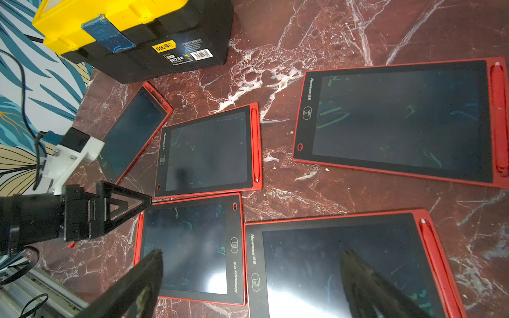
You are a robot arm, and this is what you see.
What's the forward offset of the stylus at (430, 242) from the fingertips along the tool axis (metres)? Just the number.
0.072
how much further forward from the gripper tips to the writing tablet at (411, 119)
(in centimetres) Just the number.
16.0
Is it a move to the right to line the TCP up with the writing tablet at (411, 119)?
Yep.
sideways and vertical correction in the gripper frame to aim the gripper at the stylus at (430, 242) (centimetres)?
19.3 right / 7.5 down
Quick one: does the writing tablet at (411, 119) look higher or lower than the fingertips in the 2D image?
Higher.
